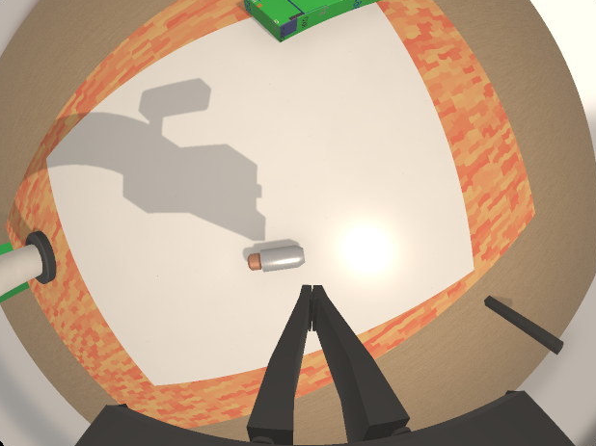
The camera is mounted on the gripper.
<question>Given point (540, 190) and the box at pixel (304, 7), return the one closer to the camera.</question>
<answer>box at pixel (304, 7)</answer>
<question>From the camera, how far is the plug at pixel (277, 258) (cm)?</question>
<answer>21.7</answer>
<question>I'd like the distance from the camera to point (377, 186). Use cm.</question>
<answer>23.3</answer>
